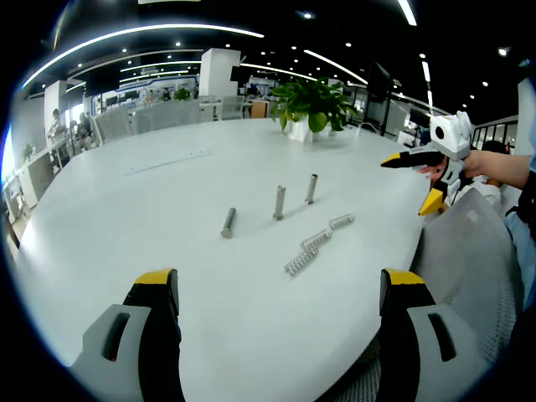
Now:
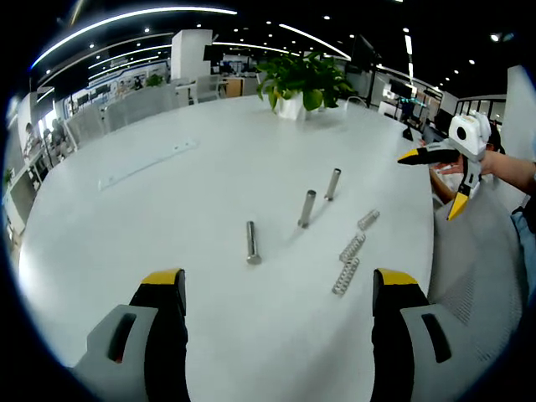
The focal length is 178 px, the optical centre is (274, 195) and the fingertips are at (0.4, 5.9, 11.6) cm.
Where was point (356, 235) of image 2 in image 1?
[323, 231]
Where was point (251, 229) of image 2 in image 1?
[232, 213]
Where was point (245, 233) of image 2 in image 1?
[227, 216]
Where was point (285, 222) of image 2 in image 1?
[264, 214]
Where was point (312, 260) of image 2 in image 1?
[276, 244]
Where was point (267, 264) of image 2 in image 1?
[236, 239]
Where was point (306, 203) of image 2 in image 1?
[278, 199]
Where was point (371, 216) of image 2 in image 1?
[345, 219]
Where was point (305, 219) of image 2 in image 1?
[279, 212]
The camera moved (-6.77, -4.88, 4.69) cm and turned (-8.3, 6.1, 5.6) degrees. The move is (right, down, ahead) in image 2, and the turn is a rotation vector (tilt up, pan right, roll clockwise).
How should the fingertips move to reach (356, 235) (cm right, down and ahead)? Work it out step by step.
In image 1: (323, 231)
Lens distortion: too large to triangulate
Depth ≈ 23.4 cm
Right of the camera ≈ 11.8 cm
Down from the camera ≈ 5.8 cm
Offset = (right, down, depth) - fingertips = (11.8, 5.8, 23.4) - (0.4, 5.9, 11.6) = (11.4, -0.1, 11.8) cm
If I closed now, would that point be between the fingertips? no
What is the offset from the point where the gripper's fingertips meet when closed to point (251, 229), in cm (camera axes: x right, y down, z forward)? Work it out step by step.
In image 1: (232, 213)
Lens distortion: small
Corrected for the turn = (232, 213) rotated by (8.3, -6.1, -5.6) degrees = (212, 192)
Disparity in x = 212 - 251 = -39 px
Pixels from centre = 212 - 274 = -62 px
Depth = (focal length * move right - pixels from centre * move ahead) / disparity = (178 * (-6.77) - (-62) * 4.69) / (-39) = (-1205.06 - (-290.78)) / (-39) = -914.28 / (-39) = 23.4 cm
Right of the camera = (x - centre x) * depth / focal length = (251 - 274) * 23.4 / 178 = -3.0 cm
Down from the camera = (y - centre y) * depth / focal length = (229 - 195) * 23.4 / 178 = 4.5 cm
Offset = (right, down, depth) - fingertips = (-3.0, 4.5, 23.4) - (0.4, 5.9, 11.6) = (-3.4, -1.4, 11.8) cm
If I closed now, would that point be between the fingertips? no
